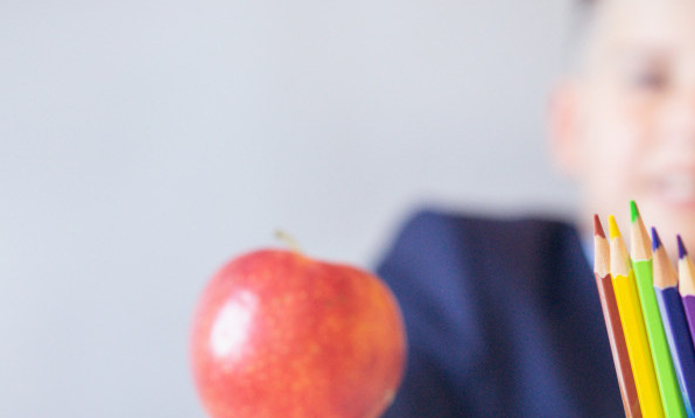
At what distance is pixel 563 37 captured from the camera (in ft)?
4.66

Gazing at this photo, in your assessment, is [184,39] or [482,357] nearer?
[482,357]

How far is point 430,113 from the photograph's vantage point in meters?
1.40

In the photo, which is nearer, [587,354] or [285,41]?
[587,354]

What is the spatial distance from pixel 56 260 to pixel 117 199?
0.10 meters

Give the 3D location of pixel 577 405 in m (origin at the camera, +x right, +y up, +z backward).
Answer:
(0.22, -0.19, -1.05)

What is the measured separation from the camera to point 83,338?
1.29 m

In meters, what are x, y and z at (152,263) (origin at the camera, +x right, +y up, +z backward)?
(-0.22, -0.06, -1.31)

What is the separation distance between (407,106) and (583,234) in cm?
28

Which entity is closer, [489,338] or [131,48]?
[489,338]

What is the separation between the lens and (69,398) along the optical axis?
1.27m

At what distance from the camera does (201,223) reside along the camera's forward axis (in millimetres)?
1322

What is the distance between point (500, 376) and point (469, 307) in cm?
7

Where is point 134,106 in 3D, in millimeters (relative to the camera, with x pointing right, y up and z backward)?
(-243, 116, -1334)

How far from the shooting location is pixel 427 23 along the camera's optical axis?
1413 millimetres

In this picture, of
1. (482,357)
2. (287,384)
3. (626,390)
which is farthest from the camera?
(482,357)

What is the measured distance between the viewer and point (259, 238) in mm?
1331

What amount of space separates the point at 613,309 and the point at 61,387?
1021 millimetres

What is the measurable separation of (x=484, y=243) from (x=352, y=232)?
0.24 metres

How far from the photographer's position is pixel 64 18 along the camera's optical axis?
4.40 ft

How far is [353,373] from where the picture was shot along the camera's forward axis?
500mm

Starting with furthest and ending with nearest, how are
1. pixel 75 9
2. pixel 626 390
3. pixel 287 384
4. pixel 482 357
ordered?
pixel 75 9, pixel 482 357, pixel 287 384, pixel 626 390

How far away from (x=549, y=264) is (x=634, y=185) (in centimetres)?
13
